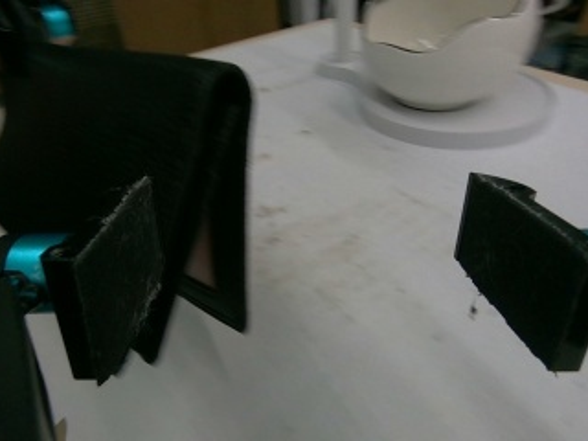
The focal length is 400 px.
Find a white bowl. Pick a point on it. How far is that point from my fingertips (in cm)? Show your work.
Where the fingertips would meet: pixel (310, 243), depth ≈ 11.2 cm
White bowl: pixel (449, 48), depth ≈ 28.0 cm
Forward = object depth − fingertip depth = 28.0 − 11.2 = 16.8 cm
Right of the fingertips ≈ 11.1 cm
Down from the fingertips ≈ -12.7 cm
Distance = √(forward² + right² + down²) = √(16.8² + 11.1² + (-12.7)²) = 23.8 cm
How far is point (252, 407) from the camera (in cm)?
17.1
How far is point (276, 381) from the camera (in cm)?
18.0
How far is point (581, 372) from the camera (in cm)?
16.8
